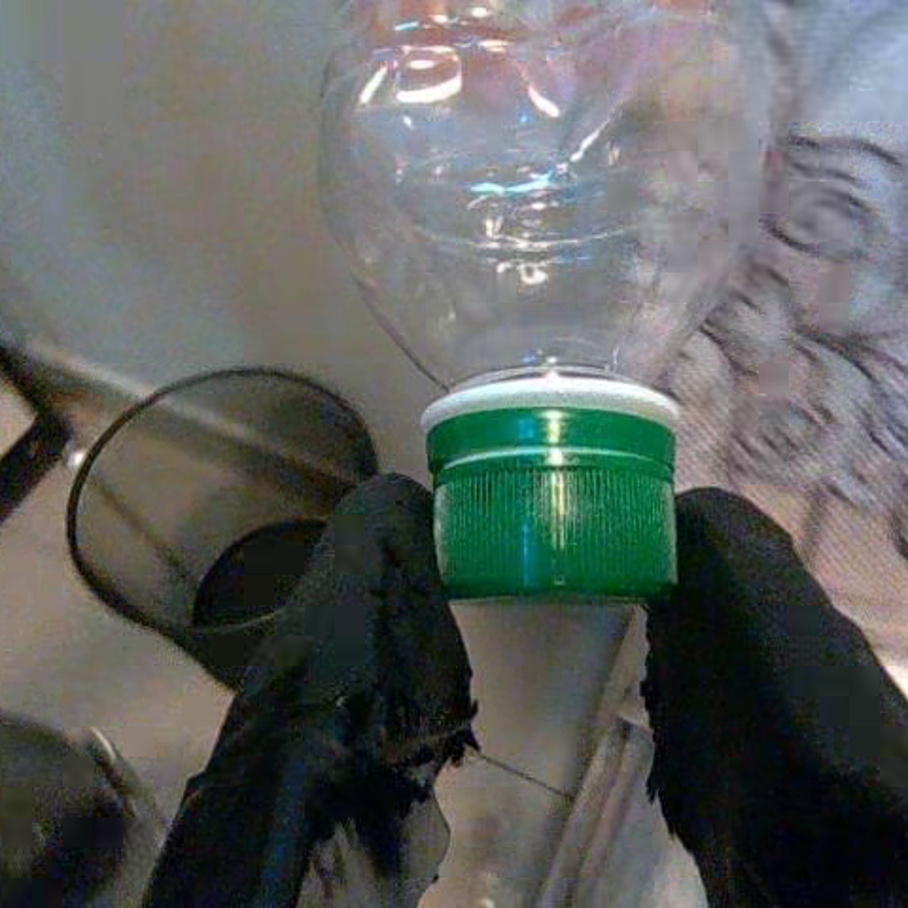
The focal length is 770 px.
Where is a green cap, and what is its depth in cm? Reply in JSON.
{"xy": [555, 496], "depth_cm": 7.5}
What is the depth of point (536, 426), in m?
0.076
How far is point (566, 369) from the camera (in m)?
0.081
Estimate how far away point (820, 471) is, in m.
0.154
